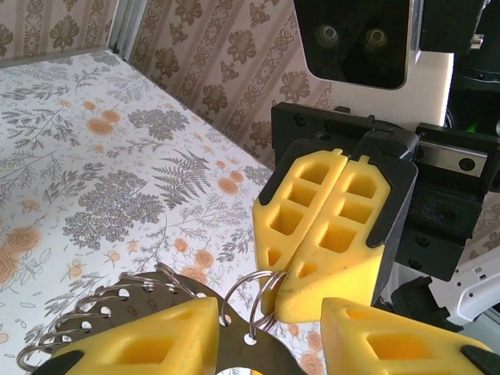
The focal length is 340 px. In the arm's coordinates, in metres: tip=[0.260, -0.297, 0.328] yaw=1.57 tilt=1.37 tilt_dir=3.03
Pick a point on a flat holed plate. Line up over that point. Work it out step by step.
Flat holed plate: pixel (245, 354)
Going straight down, the gripper lands at: (252, 331)
Offset right in the picture: about 0.000 m
Offset up in the picture: about -0.005 m
Picture right, in the arm's axes = (cos(yaw), sin(yaw)) = (cos(1.57), sin(1.57)) = (0.001, 1.000)
Picture up, in the arm's axes = (-sin(yaw), cos(yaw)) = (-1.000, 0.001)
Move = offset right * picture right + offset up * picture up = 0.000 * (0.001, 1.000) + (-0.005) * (-1.000, 0.001) = (0.005, 0.000) m
Goal = tip + move = (0.260, -0.297) + (0.005, 0.000) = (0.265, -0.297) m
Distance to move = sqrt(0.005^2 + 0.000^2) = 0.005 m
Lined up before the move (within 0.02 m)? 0.005 < 0.02, so yes
